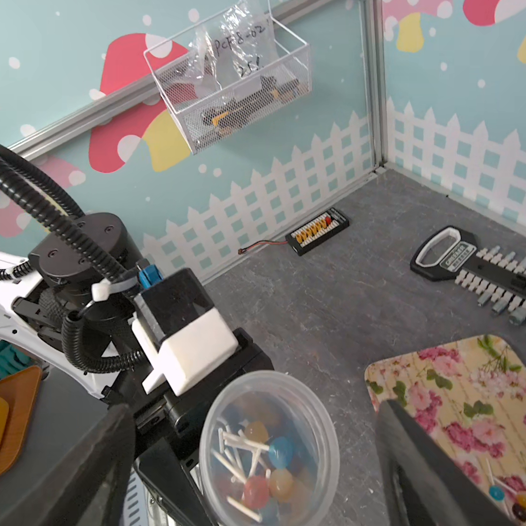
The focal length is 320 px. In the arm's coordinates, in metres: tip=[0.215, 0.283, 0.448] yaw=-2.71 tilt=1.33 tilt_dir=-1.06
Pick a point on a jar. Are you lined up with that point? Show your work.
Jar: pixel (268, 453)
Where the gripper would land if it went straight down: (290, 482)
Gap right in the image ~ -0.008 m
Gap up in the image ~ 0.009 m
Image right, in the arm's axes = (cos(yaw), sin(yaw)) = (cos(-2.71), sin(-2.71)) = (-0.908, -0.418)
Image up, in the arm's axes = (-sin(yaw), cos(yaw)) = (0.418, -0.908)
Move = gap right * image right + gap up * image up = -0.008 * (-0.908, -0.418) + 0.009 * (0.418, -0.908) = (0.011, -0.005) m
Target = tip + move = (0.215, 0.283) + (0.011, -0.005) = (0.226, 0.278) m
Distance to move = sqrt(0.011**2 + (-0.005)**2) = 0.012 m
Lined up (within 0.02 m)? 0.012 < 0.02, so yes
